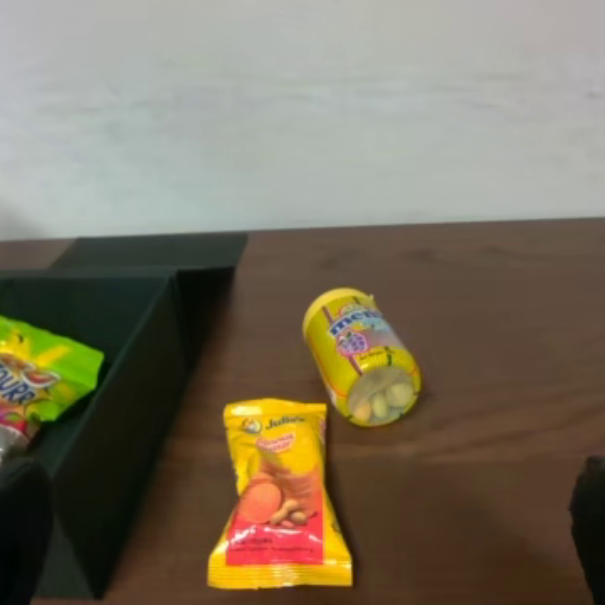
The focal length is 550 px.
Find the gripper-frame vertical offset from the pointing axis to the yellow peanut-butter packet.
(A) down 135 mm
(B) up 135 mm
(A)
Which way is the yellow peanut-butter packet from the fingertips, left or right, and how far (mm)?
Left 11 mm
How far is the fingertip position from the yellow canister?
(A) 742 mm
(B) 220 mm
(C) 404 mm
(B)
Project the fingertip-to-yellow peanut-butter packet vector onto the approach axis: how long is it?
(A) 195 mm
(B) 640 mm
(C) 107 mm
(D) 353 mm
(C)
